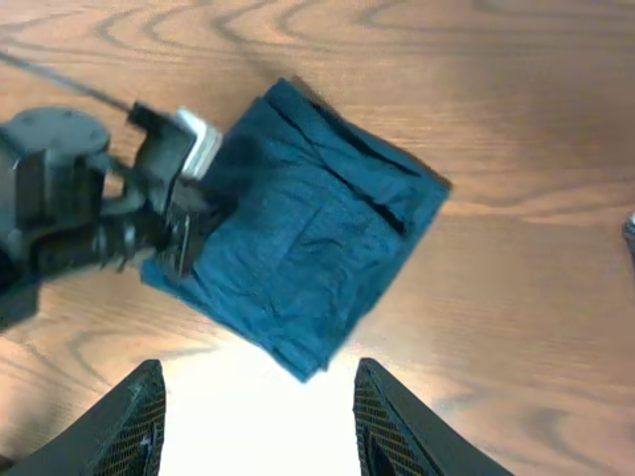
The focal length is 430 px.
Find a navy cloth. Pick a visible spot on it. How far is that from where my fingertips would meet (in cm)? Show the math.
Where the fingertips would meet: at (256, 393), depth ≈ 9.5 cm
Navy cloth: at (336, 197), depth ≈ 47.4 cm
Forward = object depth − fingertip depth = 47.4 − 9.5 = 37.9 cm
Right of the fingertips ≈ 8.7 cm
Down from the fingertips ≈ -7.7 cm
Straight-line distance = √(forward² + right² + down²) = √(37.9² + 8.7² + (-7.7)²) = 39.6 cm
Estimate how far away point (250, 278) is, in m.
0.484
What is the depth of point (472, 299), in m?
0.444
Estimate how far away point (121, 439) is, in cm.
6.6
